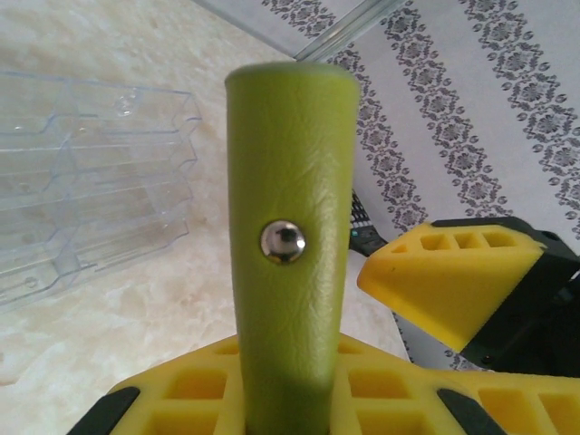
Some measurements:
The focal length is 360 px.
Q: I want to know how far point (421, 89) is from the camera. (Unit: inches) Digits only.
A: 26.8
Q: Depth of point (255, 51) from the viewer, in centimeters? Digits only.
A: 61.6
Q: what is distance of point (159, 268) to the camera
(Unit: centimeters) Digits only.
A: 31.4
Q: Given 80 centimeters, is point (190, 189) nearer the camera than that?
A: yes
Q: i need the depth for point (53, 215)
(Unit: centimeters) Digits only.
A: 26.0
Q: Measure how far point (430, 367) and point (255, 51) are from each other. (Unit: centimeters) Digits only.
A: 67.5
